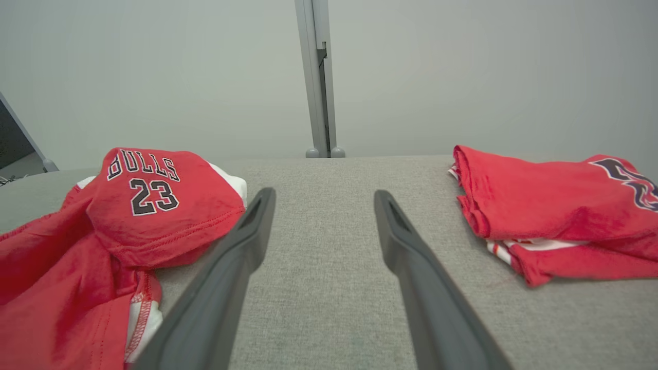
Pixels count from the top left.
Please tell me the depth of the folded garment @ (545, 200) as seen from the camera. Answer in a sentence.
The picture puts the folded garment @ (545, 200) at a depth of 21.9 centimetres.
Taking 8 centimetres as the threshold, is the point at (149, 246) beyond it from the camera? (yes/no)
yes
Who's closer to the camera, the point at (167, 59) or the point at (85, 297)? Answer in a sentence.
Weighing the point at (167, 59) against the point at (85, 297) for camera distance, the nearer is the point at (85, 297).
